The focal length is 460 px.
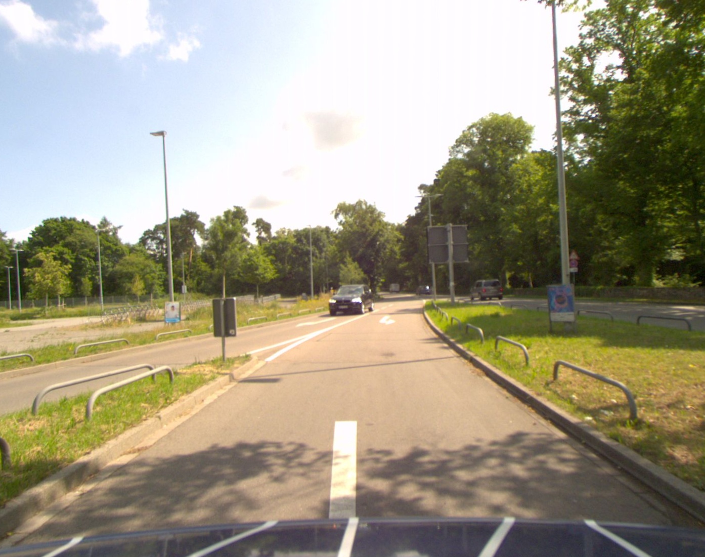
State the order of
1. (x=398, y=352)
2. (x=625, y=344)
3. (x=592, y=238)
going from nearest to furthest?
(x=625, y=344)
(x=398, y=352)
(x=592, y=238)

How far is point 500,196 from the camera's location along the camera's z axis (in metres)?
56.1

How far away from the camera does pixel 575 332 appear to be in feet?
35.1

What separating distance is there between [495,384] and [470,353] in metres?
2.47

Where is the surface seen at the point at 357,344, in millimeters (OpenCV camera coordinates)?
(136, 1875, 12963)

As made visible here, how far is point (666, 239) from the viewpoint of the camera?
31957 mm

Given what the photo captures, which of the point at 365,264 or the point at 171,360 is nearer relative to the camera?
the point at 171,360

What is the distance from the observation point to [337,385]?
7.80 meters

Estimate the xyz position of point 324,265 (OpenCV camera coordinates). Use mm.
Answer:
(-4353, -2023, 73761)

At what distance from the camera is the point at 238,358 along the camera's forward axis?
36.5ft

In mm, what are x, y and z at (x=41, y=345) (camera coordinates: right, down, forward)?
(-11400, 2450, 16868)

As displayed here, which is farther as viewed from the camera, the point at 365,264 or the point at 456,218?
the point at 456,218

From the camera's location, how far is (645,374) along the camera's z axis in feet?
22.6

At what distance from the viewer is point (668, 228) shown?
91.8 feet

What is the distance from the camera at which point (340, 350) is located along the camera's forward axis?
12.0 m

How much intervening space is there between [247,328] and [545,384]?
15.1 m

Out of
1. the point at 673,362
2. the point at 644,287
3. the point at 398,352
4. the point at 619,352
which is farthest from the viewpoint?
the point at 644,287

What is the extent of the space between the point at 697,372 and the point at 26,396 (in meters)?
10.9

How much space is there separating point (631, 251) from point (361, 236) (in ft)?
116

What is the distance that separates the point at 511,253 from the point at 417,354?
165 feet

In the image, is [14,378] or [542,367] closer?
[542,367]

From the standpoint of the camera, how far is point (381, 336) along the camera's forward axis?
15.0m

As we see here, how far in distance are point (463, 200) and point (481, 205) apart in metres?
3.38
